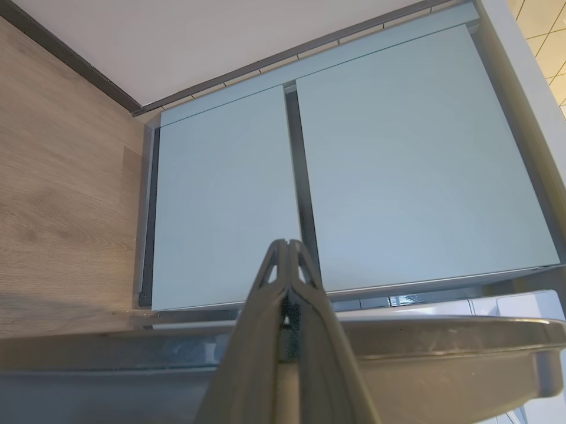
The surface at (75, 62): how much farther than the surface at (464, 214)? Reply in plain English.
It's 25.8 cm deeper.
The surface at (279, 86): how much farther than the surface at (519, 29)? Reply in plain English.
It's 21.8 cm deeper.
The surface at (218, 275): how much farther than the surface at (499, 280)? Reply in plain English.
It's 17.4 cm deeper.
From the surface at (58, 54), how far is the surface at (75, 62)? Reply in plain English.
4.1 cm or so.
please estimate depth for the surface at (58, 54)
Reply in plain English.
70.7 cm.
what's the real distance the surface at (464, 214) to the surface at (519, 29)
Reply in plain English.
Estimated: 35.7 cm.
